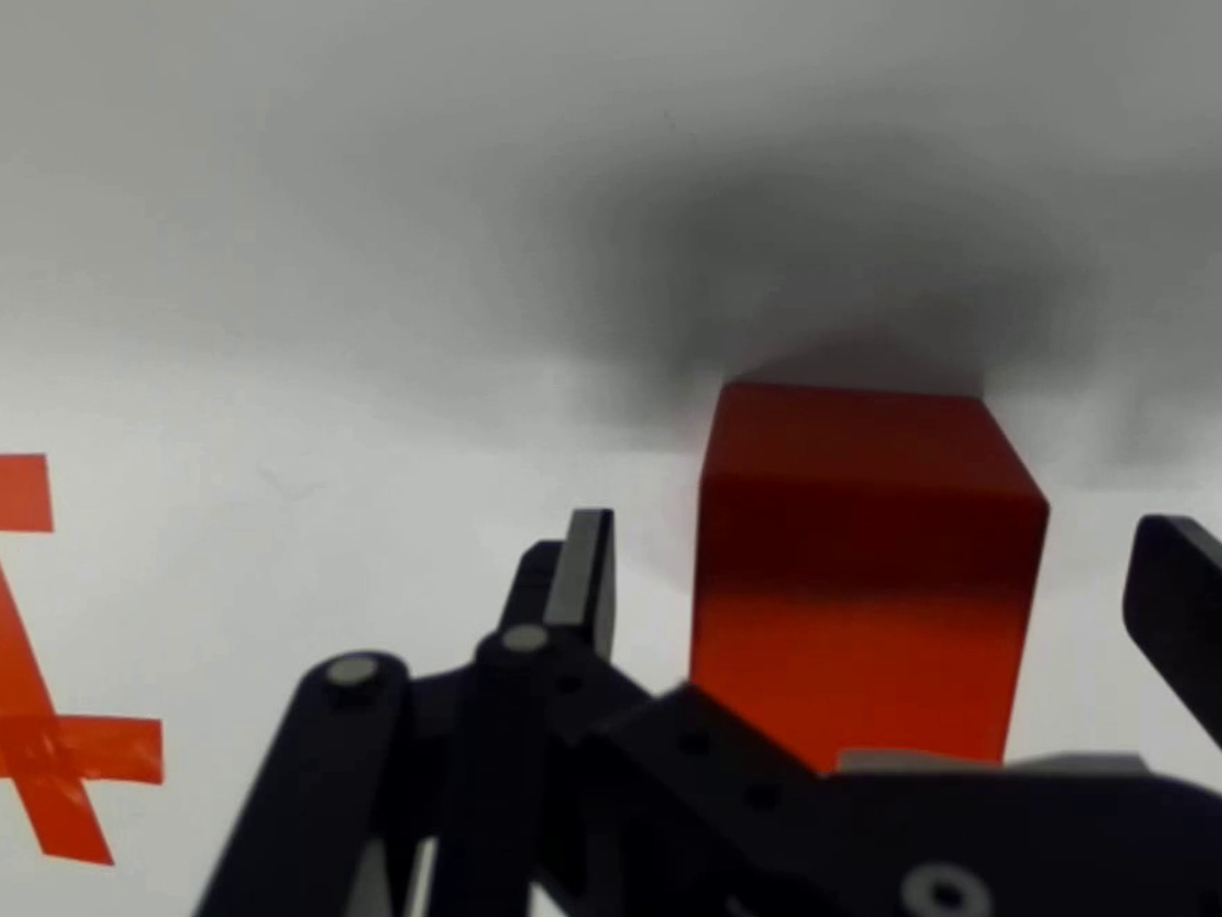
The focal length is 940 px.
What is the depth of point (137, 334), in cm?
19.0
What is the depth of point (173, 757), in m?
0.226
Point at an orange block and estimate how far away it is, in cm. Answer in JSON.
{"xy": [867, 582], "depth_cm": 13.8}
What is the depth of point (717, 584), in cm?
14.0
